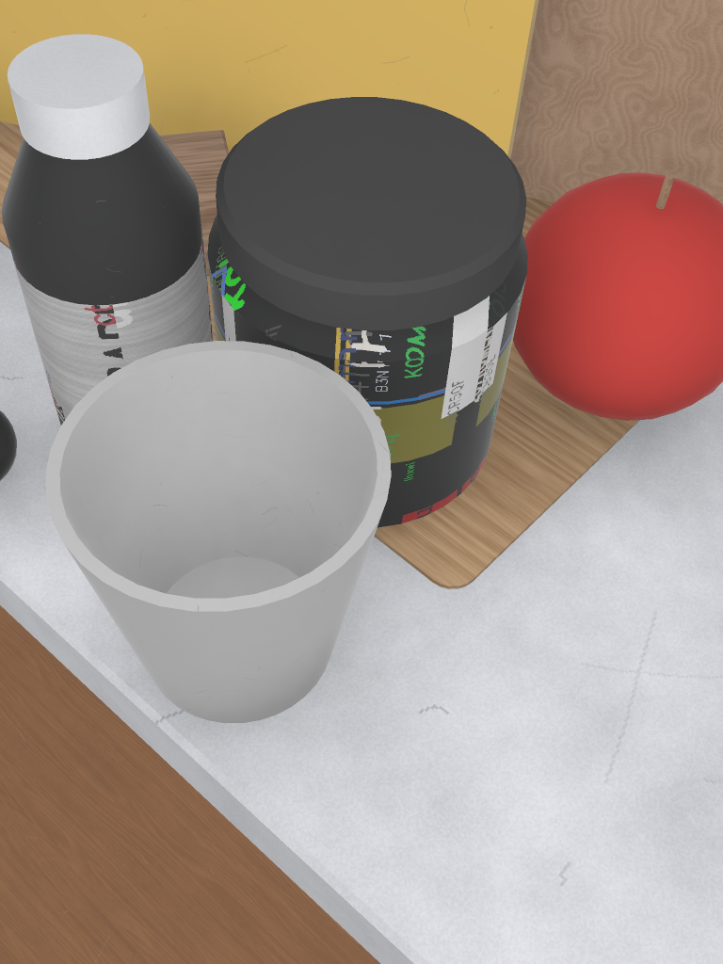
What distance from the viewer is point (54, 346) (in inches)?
11.06

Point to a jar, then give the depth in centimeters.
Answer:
(380, 272), 24.0 centimeters

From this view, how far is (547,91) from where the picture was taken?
36.0cm

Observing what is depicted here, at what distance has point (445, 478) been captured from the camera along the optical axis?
299 millimetres

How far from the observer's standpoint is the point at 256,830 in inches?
10.69

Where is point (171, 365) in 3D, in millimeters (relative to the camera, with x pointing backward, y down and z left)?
(-251, -27, 45)

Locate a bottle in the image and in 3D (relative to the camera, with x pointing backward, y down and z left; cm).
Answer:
[99, 216], at (-24.8, -6.2, 6.1)

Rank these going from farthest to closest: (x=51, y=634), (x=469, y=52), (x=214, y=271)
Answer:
1. (x=469, y=52)
2. (x=51, y=634)
3. (x=214, y=271)

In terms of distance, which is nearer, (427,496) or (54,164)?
(54,164)

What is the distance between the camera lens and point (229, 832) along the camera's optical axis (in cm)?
115.2

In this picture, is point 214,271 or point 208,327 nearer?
point 214,271

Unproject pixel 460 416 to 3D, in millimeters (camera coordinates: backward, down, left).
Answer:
(-279, -17, -26)

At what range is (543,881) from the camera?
25.4 centimetres

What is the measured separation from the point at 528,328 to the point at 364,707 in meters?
0.120

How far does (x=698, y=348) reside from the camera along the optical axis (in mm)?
296

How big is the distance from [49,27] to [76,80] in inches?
6.82

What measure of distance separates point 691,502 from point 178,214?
0.575 feet

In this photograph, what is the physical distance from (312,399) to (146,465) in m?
0.046

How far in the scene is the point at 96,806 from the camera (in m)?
1.164
